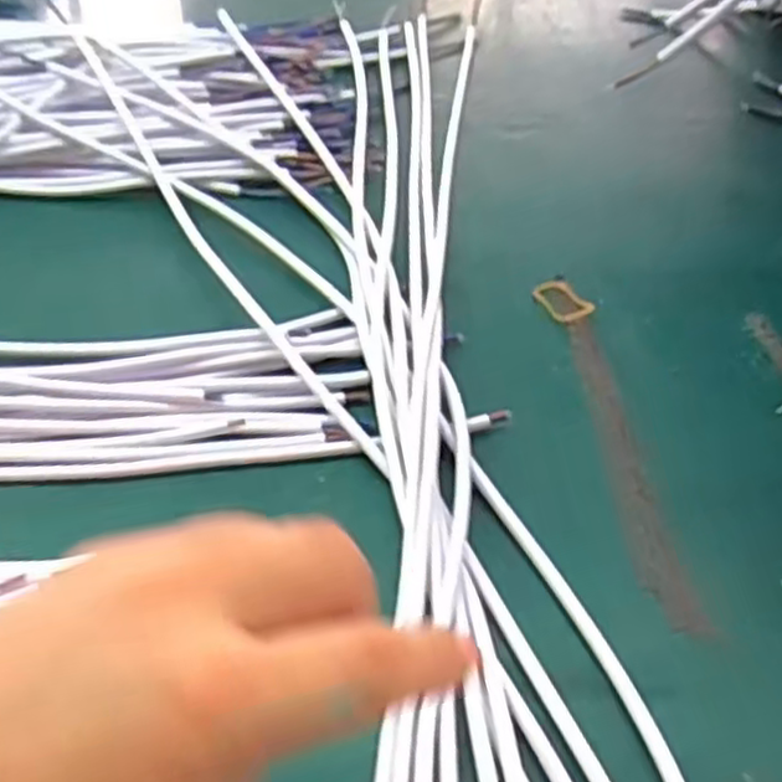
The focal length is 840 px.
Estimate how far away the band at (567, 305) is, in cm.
45.5
